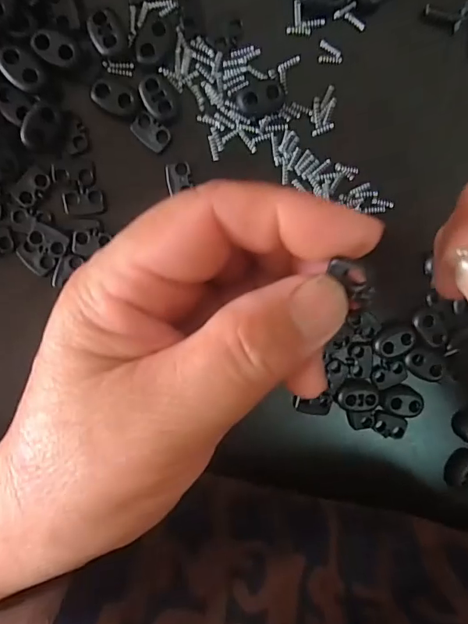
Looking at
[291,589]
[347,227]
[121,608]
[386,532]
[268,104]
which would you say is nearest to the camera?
[347,227]

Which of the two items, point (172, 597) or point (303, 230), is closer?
point (303, 230)

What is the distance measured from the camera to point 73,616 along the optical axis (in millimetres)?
148

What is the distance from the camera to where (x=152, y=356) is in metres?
0.115

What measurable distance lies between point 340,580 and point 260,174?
18.6cm

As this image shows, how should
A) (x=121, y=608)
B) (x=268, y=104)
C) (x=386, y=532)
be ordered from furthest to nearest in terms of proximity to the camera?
1. (x=386, y=532)
2. (x=268, y=104)
3. (x=121, y=608)

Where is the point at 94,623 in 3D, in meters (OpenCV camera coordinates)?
(-0.044, 0.099, 0.147)

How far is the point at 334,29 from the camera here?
211 mm

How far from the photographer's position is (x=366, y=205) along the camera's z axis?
22.4 centimetres

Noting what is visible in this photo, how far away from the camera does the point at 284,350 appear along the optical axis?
0.113 m

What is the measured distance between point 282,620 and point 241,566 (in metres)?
0.025

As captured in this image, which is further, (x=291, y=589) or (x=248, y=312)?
(x=291, y=589)

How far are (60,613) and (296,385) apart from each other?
0.108 meters

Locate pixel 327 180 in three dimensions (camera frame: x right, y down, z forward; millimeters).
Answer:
(45, -64, 221)

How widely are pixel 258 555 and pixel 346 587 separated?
1.88 inches

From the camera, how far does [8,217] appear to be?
0.676 feet

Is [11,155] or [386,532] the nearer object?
[11,155]

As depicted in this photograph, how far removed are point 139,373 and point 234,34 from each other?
0.564 ft

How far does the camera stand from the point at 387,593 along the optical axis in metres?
0.198

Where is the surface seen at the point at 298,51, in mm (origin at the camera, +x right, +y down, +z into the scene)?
(30, -121, 211)

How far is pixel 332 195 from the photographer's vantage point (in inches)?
8.73

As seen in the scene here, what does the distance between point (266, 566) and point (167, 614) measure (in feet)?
0.144

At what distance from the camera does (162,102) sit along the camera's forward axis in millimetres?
203
